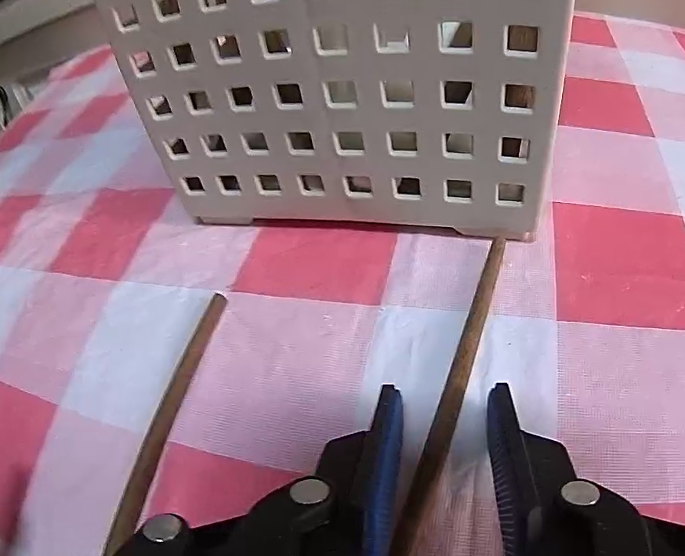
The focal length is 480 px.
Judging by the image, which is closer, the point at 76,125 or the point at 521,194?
the point at 521,194

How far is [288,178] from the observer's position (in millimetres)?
167

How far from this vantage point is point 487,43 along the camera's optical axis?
109mm

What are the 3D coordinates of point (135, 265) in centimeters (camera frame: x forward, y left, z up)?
(19.4, 9.0, 0.5)

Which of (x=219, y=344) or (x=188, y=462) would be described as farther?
(x=219, y=344)

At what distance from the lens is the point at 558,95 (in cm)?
11.5

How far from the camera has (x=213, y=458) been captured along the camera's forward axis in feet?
0.437

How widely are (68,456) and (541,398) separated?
15.7 centimetres

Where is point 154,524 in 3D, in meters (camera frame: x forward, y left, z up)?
(0.070, 0.034, -0.040)

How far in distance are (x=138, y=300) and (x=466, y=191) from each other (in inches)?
5.14

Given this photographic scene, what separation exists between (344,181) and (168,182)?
113mm

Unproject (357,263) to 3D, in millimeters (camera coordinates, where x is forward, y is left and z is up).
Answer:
(171, -5, 5)

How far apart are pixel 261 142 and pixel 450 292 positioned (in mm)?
82

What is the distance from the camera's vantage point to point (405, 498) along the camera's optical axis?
4.55 inches

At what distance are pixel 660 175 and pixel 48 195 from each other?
33.1 centimetres

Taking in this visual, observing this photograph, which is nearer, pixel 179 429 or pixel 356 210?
pixel 179 429

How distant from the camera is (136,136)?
0.273 metres

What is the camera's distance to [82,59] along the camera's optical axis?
0.442 metres

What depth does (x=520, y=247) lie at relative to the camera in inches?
6.39

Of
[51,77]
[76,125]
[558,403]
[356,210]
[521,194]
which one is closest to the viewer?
[558,403]

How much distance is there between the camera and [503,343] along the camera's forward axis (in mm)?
139

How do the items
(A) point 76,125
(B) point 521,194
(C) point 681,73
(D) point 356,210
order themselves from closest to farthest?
(B) point 521,194, (D) point 356,210, (C) point 681,73, (A) point 76,125

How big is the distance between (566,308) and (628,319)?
0.021m
